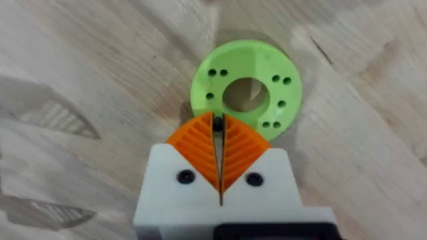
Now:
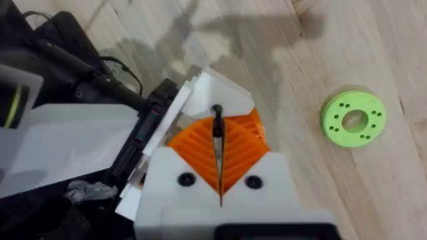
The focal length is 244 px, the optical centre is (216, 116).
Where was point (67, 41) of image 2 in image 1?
out of view
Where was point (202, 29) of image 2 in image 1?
out of view
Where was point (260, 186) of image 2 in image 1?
on the gripper
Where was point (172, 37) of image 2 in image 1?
out of view
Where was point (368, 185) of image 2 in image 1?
[323, 190]
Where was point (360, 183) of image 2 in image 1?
[309, 190]
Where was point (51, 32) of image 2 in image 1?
out of view
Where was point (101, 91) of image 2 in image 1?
out of view
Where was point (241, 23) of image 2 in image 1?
out of view
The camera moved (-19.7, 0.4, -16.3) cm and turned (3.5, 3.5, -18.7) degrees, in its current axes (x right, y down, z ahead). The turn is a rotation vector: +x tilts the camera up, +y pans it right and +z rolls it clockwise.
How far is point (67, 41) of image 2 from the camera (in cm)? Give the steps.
In image 1: out of view, so can't triangulate
Estimated depth ~ 36.6 cm
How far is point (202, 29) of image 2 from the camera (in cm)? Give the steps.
In image 1: out of view, so can't triangulate
Estimated depth ~ 35.6 cm
